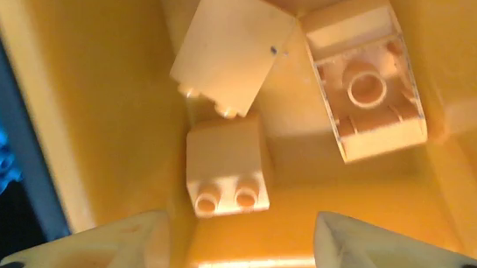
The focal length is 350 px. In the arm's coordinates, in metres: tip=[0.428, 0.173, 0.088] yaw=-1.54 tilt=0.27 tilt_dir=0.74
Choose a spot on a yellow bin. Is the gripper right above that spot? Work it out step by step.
Yellow bin: pixel (450, 0)
Where the gripper would land: (263, 159)
Gap right in the image ≈ 0.055 m
Gap up in the image ≈ 0.060 m
Image right, in the arm's axes = (cos(yaw), sin(yaw)) = (cos(-1.54), sin(-1.54)) = (0.031, -1.000)
Image up, in the arm's axes = (-sin(yaw), cos(yaw)) = (1.000, 0.031)
Move = gap right × image right + gap up × image up = 0.055 × (0.031, -1.000) + 0.060 × (1.000, 0.031) = (0.062, -0.053) m
Target = tip + move = (0.428, 0.173) + (0.062, -0.053) = (0.490, 0.120) m
Length of the move = √(0.062² + (-0.053)²) = 0.082 m
Lined up (within 0.02 m)? 0.082 ≥ 0.02, so no
